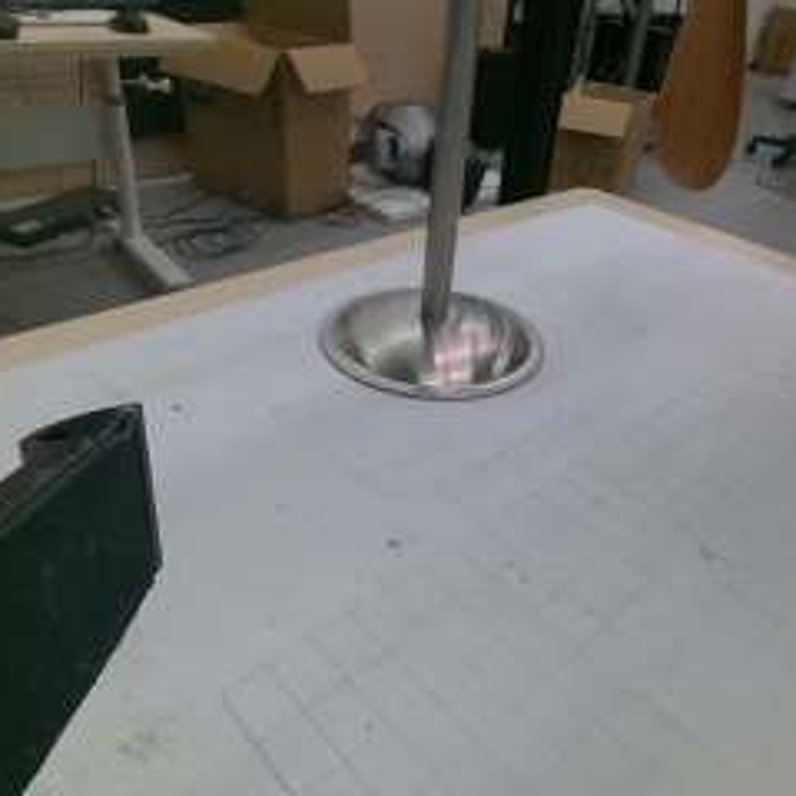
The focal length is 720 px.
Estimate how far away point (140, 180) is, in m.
2.600
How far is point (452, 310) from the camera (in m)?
0.510
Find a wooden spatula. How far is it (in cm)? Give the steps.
Position in the image: (701, 84)
Edge pixels: (662, 92), (741, 97)
Span in pixels = √((741 − 662)² + (97 − 92)²) = 79 px
Actual span ≈ 4.2 cm
Depth = focal length × actual span / span in pixels = 720 × 4.2 / 79 = 38.3 cm
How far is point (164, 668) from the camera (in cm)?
26.6
